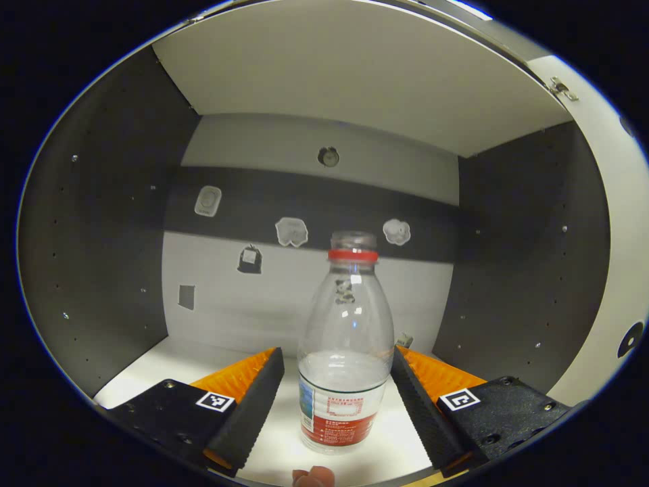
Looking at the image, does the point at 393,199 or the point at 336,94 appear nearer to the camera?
the point at 336,94

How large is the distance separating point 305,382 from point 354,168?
327 millimetres

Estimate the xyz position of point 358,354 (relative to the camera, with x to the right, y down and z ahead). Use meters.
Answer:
(0.020, 0.079, 0.117)

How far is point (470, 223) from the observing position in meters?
0.297

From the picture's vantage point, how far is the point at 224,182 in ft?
0.987

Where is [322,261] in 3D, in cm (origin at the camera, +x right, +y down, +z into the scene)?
(-0.3, 3.1, 33.1)

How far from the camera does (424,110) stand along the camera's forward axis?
20.8cm

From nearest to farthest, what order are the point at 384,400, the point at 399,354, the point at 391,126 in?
the point at 399,354
the point at 384,400
the point at 391,126

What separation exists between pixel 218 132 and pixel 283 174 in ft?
0.502

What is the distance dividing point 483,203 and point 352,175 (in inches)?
8.60

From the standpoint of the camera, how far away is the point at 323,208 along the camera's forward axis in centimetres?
32.7

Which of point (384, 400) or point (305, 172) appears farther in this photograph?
point (305, 172)

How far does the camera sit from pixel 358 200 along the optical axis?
1.081ft

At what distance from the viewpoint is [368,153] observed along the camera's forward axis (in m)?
0.324

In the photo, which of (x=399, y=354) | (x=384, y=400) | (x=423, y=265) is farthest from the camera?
(x=423, y=265)

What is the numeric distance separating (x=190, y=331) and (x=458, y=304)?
1.563ft

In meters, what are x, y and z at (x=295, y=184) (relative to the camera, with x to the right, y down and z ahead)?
(-0.045, -0.101, 0.316)

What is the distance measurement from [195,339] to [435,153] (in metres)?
0.588

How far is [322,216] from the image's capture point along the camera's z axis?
0.328 meters

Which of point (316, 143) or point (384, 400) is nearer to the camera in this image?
point (384, 400)

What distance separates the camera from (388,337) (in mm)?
125

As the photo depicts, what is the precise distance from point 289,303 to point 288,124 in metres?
0.328

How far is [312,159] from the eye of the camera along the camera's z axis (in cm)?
31.8
